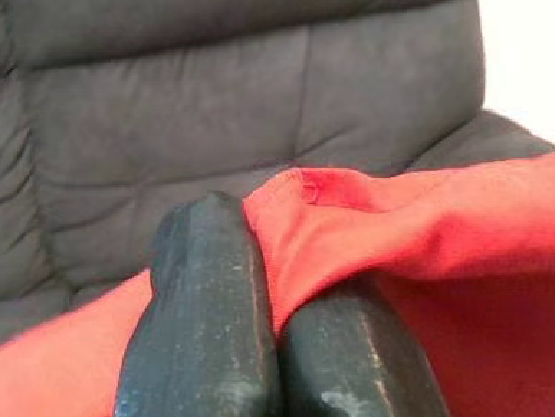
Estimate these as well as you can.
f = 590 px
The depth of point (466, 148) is 829 millimetres.
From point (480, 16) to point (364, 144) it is 277 millimetres.
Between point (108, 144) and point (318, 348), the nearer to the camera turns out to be point (318, 348).
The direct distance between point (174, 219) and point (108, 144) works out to 729 millimetres.
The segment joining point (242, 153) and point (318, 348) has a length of 749 millimetres.
